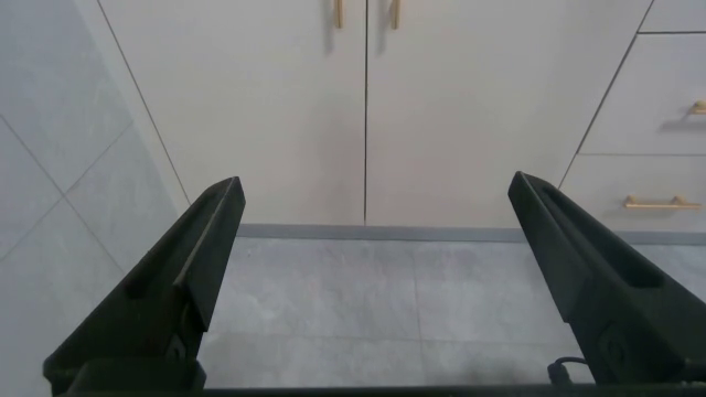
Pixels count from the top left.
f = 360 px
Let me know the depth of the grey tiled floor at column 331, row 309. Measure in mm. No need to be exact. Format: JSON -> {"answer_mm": 868}
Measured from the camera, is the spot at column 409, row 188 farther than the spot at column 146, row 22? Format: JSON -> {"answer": true}
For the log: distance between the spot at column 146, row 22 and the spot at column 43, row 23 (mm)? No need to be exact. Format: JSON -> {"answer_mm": 128}
